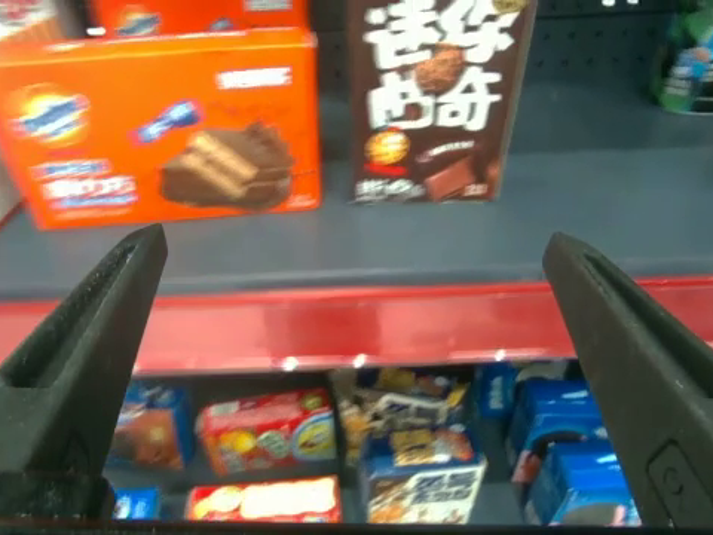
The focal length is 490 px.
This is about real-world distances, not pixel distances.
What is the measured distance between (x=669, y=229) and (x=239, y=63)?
9.61 inches

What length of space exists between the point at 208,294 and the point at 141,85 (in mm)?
109

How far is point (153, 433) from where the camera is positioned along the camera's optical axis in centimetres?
53.7

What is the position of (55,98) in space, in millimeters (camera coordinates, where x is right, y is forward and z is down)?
(-151, 231, -85)

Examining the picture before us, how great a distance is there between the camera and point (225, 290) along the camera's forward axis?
239 millimetres

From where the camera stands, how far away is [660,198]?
0.998ft

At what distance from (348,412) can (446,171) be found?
1.054 ft

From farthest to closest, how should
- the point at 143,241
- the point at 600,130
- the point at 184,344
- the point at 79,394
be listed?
the point at 600,130 → the point at 184,344 → the point at 143,241 → the point at 79,394

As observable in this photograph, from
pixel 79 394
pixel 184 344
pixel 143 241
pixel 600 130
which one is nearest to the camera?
pixel 79 394

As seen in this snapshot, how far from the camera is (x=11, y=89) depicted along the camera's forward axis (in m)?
0.226

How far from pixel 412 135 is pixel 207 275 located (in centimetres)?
13.3

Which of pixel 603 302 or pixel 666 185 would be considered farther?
pixel 666 185

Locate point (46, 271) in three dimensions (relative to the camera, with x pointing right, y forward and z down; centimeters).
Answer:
(-16.6, 24.5, 0.2)

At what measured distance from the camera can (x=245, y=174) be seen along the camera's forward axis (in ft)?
0.878

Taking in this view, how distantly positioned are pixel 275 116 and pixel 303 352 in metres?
0.123

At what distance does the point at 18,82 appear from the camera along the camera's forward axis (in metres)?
0.224

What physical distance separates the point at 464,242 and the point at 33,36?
34.9cm

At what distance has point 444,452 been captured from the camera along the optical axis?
44.2 cm

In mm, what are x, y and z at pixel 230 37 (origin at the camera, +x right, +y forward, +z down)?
(-62, 235, -113)

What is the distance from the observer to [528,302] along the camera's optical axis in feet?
0.806

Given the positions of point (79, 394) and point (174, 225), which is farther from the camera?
point (174, 225)

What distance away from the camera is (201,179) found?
26.6 cm

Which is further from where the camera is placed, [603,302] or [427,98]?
[427,98]
